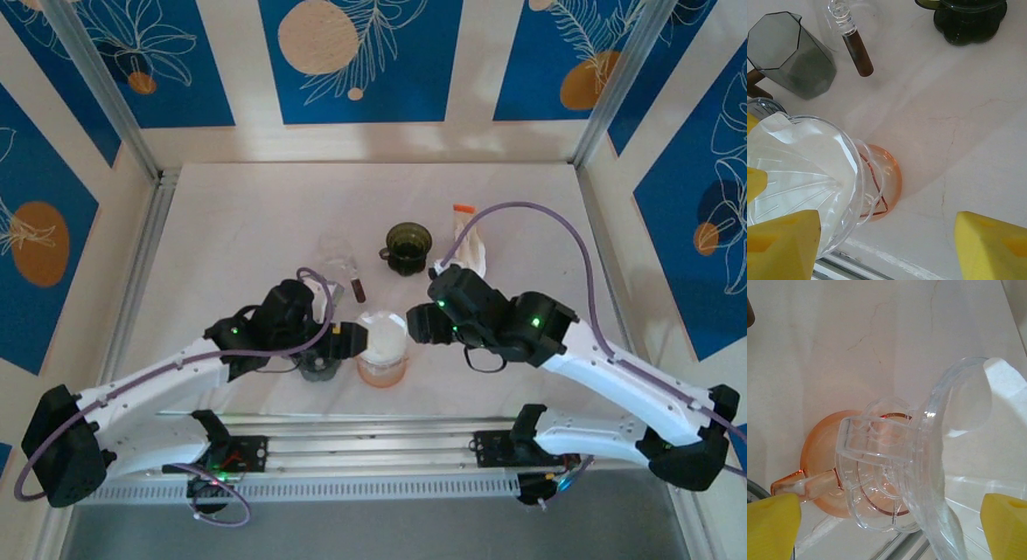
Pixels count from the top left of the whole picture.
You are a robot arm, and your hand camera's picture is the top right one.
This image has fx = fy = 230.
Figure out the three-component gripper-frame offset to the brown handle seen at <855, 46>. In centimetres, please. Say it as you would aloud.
left by four centimetres; up by five centimetres; forward by twenty-three centimetres
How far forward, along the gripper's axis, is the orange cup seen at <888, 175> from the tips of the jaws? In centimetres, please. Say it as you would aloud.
nineteen centimetres
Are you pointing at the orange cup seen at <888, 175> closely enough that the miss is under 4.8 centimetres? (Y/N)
N
